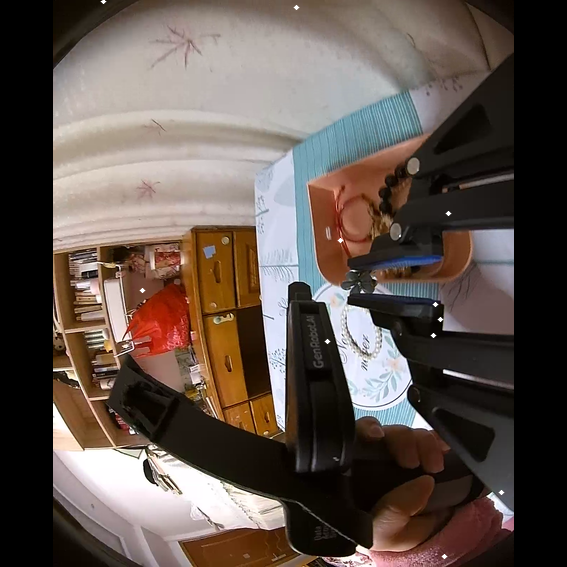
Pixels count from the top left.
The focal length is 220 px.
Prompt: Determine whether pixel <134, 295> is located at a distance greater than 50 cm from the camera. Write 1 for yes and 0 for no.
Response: 1

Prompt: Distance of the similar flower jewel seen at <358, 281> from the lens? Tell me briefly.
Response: Estimated at 13.6 cm.

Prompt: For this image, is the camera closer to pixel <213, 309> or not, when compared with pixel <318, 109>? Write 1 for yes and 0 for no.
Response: 0

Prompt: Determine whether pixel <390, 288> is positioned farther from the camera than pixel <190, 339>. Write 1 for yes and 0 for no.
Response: 0

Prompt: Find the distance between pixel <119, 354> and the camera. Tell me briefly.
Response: Roughly 77.8 cm from the viewpoint.

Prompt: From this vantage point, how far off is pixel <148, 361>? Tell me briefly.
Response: Around 110.7 cm.

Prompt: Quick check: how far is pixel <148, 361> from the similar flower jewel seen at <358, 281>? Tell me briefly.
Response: approx 149.6 cm

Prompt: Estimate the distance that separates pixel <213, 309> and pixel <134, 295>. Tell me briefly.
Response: Straight line: 63.6 cm.

